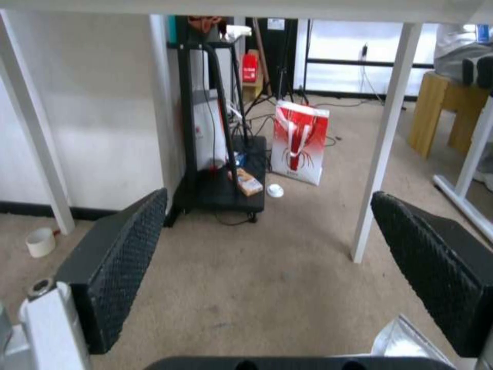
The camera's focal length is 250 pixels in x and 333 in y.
Find the distance between the bag located at (300, 125) and the black stand located at (206, 189).
Around 0.55 m.
Grasp planning: width of the bag located at (300, 125)?
Around 0.28 m.
please estimate depth for the bag located at (300, 125)
Around 1.31 m.
